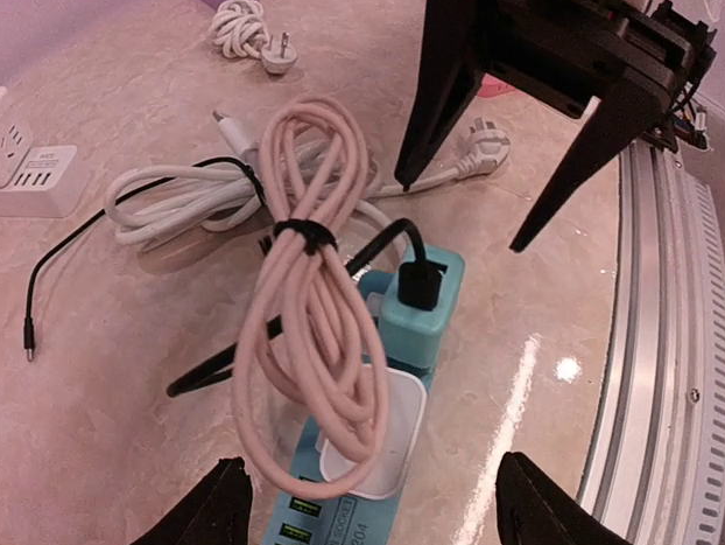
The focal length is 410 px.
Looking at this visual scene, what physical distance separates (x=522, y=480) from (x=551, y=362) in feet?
0.548

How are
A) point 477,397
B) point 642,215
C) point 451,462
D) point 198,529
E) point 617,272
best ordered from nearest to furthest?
point 198,529, point 451,462, point 477,397, point 617,272, point 642,215

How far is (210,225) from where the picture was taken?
0.818 feet

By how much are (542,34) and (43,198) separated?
321 mm

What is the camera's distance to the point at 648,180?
335mm

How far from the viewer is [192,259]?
0.798 ft

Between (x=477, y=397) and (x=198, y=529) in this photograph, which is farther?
(x=477, y=397)

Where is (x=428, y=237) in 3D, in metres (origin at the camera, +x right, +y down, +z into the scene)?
(0.043, -0.023, 0.267)

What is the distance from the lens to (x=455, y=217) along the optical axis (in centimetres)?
27.9

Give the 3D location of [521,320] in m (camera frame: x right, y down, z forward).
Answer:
(0.097, 0.029, 0.238)

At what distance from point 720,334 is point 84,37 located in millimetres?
808

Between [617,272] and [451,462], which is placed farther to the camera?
[617,272]

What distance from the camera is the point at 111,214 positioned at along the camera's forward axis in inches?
7.80

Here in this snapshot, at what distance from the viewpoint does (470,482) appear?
0.185m

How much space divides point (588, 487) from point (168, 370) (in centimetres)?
24.0

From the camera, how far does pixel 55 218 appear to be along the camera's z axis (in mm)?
253

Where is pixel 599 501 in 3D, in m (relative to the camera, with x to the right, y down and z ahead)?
(0.131, 0.127, 0.178)

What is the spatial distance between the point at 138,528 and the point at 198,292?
0.138 m

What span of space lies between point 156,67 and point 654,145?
56.3 cm

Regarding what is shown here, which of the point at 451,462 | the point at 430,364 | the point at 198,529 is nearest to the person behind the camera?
the point at 198,529

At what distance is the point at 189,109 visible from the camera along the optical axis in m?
0.328

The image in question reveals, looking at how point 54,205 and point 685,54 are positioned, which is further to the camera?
point 54,205

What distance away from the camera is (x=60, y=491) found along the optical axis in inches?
6.18
